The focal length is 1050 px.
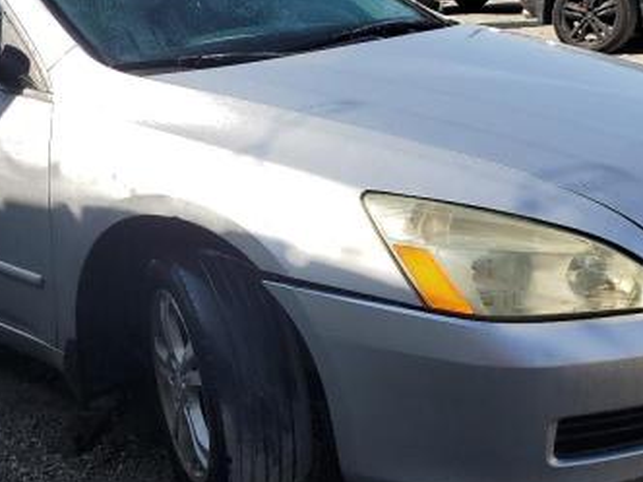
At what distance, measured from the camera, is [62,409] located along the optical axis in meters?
3.22

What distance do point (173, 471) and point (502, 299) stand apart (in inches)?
44.1

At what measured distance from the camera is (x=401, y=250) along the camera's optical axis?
2043 mm

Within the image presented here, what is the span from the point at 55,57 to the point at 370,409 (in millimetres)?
1269

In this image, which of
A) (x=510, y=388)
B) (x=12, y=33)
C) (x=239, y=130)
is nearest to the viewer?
(x=510, y=388)

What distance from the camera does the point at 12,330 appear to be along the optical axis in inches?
115

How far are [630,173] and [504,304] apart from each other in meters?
0.45

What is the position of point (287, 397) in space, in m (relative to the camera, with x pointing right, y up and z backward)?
(-0.07, -0.34, -2.27)

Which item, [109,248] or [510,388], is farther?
[109,248]

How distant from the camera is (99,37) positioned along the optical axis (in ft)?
8.96

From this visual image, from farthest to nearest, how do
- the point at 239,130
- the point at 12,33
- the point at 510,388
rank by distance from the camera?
the point at 12,33 → the point at 239,130 → the point at 510,388

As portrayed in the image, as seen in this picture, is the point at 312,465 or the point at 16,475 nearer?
the point at 312,465

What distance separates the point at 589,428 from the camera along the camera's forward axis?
2.05 meters

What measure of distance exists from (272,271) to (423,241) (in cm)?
32

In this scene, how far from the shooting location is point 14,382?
3408mm

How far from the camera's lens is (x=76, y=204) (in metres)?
2.55

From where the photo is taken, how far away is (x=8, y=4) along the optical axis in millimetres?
2813

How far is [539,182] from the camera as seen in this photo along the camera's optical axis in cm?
211

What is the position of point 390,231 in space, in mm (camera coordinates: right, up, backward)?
(133, 19, -2064)

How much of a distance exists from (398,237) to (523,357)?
33cm

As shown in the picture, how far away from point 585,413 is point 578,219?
0.37 m

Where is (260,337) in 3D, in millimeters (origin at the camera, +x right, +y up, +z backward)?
(-131, -208, -2257)

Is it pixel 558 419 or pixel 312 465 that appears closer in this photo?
pixel 558 419
